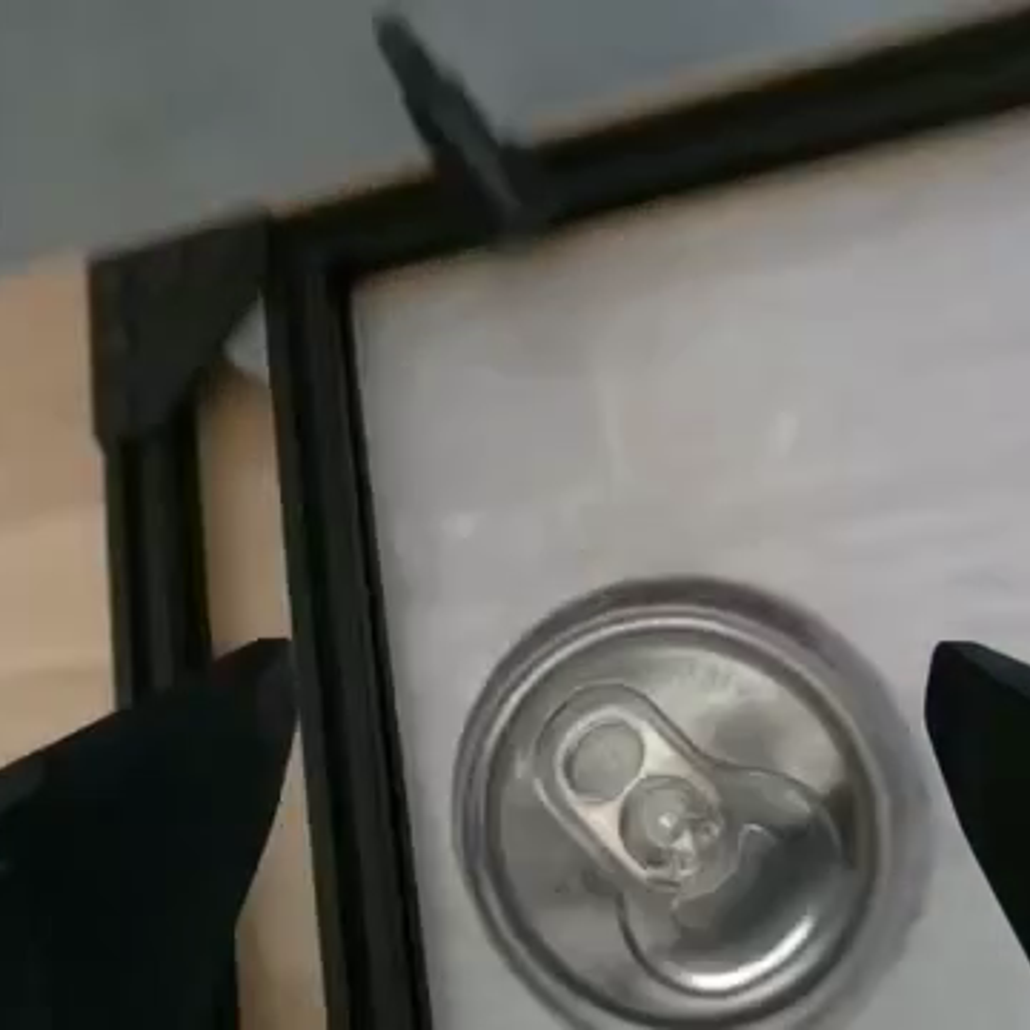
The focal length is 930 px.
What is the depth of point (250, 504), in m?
0.28
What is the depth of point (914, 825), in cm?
22.0
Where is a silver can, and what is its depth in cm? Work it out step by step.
Position in the image: (693, 788)
Edge pixels: (456, 802), (922, 802)
Apparent size = 922 - 456 = 466 px
Real size ≈ 11.6 cm
Distance from the camera = focal length × real size / apparent size = 930 × 11.6 / 466 = 23.2 cm
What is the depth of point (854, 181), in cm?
25.1
